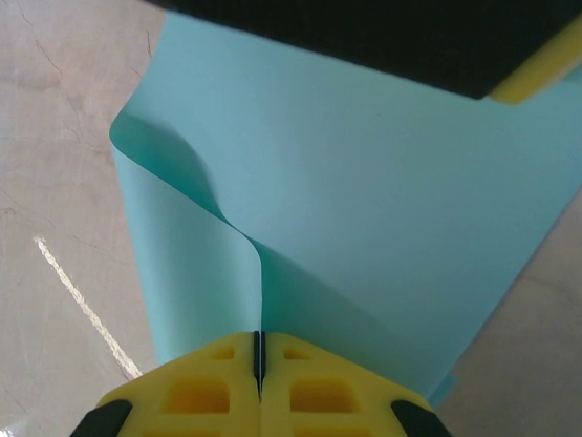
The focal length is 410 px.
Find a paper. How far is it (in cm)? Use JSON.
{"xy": [391, 200], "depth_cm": 8.2}
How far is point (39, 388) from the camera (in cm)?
13.0
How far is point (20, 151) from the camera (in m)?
0.130
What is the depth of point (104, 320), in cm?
11.7
